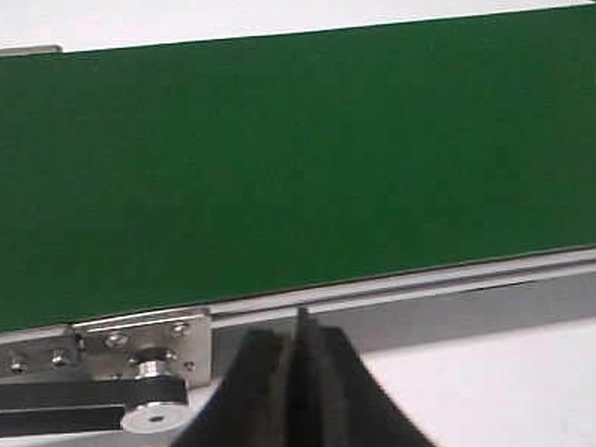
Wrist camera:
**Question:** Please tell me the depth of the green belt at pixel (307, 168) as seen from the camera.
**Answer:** 33 centimetres

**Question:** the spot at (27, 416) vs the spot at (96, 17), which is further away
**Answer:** The spot at (96, 17)

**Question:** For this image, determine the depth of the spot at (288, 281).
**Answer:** 30 centimetres

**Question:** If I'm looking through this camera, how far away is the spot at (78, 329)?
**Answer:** 28 centimetres

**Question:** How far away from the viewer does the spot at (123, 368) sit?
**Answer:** 30 centimetres

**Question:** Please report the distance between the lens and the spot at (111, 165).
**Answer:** 32 centimetres

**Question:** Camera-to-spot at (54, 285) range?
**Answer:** 29 centimetres

